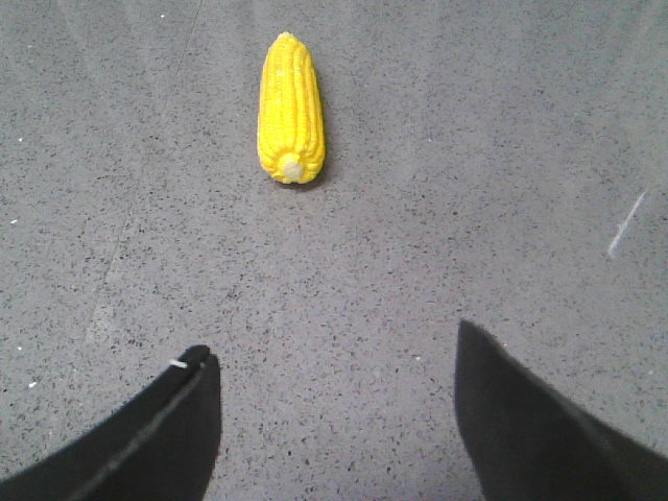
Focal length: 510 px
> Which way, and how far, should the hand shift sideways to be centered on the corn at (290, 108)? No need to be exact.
Roughly 3 cm to the left.
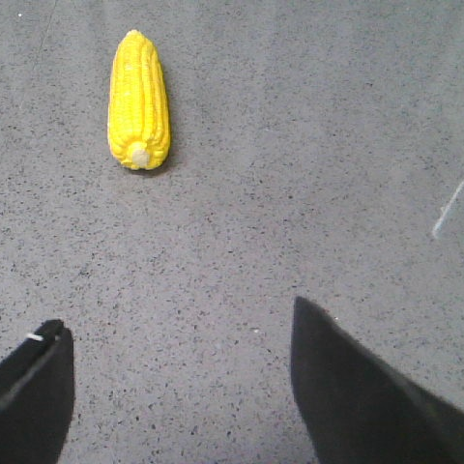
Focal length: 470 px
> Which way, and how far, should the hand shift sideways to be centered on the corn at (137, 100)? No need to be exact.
Roughly 4 cm to the left.
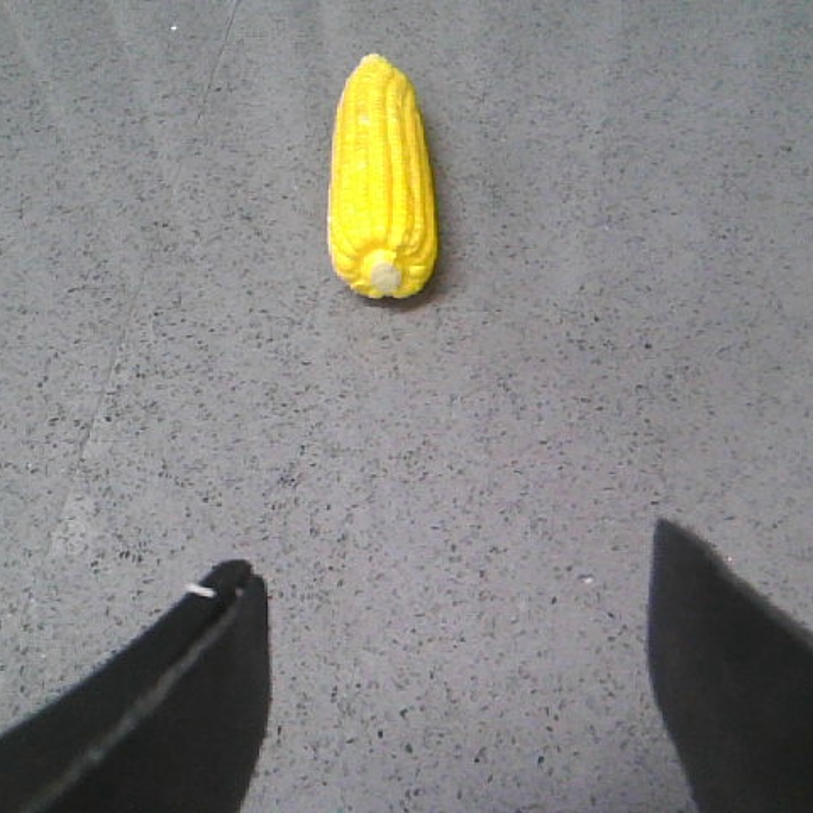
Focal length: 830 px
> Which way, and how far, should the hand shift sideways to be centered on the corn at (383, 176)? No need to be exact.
Roughly 3 cm to the left.
